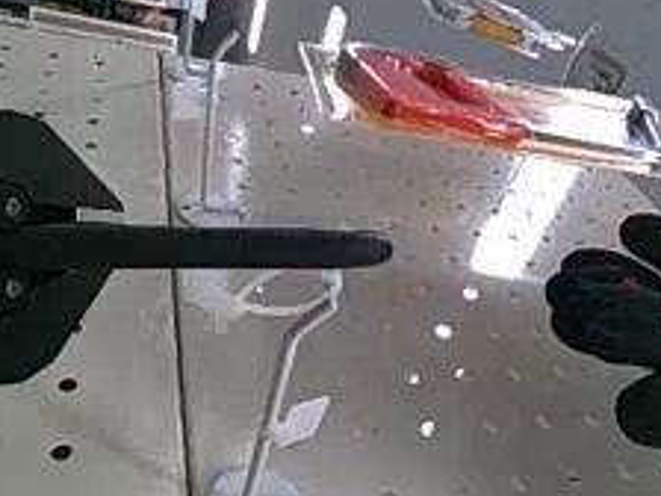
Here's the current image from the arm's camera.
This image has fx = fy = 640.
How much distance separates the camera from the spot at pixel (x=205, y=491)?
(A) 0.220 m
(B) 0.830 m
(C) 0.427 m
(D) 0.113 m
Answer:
A
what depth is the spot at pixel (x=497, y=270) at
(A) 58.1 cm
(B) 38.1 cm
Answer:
B
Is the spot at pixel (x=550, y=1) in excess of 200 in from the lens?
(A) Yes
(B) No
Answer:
B
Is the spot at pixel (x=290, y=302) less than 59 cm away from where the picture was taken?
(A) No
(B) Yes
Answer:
B
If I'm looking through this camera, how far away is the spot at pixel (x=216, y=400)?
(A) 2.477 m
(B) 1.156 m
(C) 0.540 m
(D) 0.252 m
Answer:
D
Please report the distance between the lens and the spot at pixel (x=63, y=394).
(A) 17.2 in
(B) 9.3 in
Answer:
B
